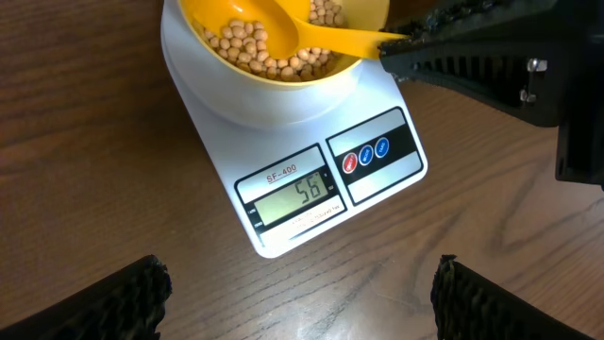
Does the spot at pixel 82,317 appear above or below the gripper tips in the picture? Below.
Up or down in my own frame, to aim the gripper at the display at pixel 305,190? Down.
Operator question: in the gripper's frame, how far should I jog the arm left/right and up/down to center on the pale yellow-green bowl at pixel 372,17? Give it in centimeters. 4.2 centimeters right, 7.4 centimeters up.
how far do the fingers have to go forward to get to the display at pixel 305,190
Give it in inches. 4.9 inches.
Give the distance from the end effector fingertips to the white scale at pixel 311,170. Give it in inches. 5.3 inches.
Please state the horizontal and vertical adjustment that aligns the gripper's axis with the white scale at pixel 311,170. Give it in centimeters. 0.5 centimeters right, 2.7 centimeters down.
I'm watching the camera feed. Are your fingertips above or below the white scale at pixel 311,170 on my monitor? Below.
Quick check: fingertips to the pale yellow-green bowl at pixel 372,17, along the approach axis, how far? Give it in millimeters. 141 millimeters.
